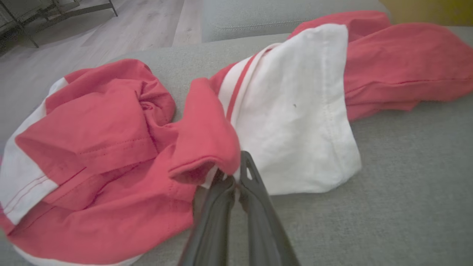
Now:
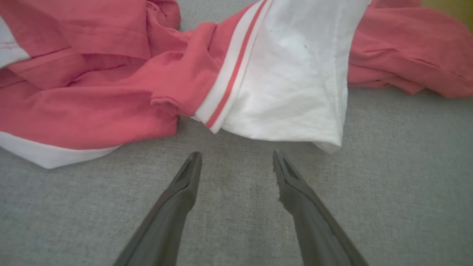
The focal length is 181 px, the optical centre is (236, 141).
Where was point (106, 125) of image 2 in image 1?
[133, 233]
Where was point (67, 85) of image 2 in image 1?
[93, 200]
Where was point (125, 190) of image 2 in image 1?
out of view
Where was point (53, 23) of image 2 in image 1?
[71, 153]
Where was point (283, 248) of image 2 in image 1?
out of view
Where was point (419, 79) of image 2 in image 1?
[411, 98]
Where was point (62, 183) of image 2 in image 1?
out of view
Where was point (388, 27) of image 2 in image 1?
[364, 62]
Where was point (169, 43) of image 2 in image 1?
[170, 138]
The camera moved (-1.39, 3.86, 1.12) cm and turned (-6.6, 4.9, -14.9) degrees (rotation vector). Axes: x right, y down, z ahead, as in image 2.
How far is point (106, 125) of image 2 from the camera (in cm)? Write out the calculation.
In image 1: (133, 233)
Lens distortion: small
Without the rotation = (133, 233) rotated by (6.6, -4.9, 14.9) degrees = (98, 181)
Disparity in y = 181 − 125 = 56 px
Pixels from centre = 181 − 141 = 40 px
Depth = (focal length × move down − pixels from centre × move ahead) / disparity = (181 × 3.86 − 40 × 1.12) / 56 = (698.66 − 44.8) / 56 = 653.86 / 56 = 11.7 cm
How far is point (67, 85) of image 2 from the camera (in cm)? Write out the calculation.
In image 1: (93, 200)
Lens distortion: too large to triangulate
Depth by eye ≈ 12.4 cm
